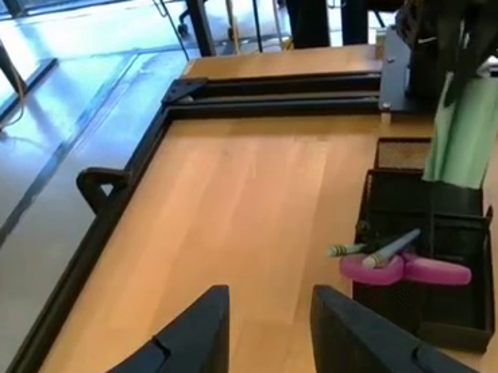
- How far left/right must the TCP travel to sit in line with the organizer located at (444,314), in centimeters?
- 16.8 centimeters right.
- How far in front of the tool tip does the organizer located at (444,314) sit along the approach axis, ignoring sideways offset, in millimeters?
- 211 millimeters.
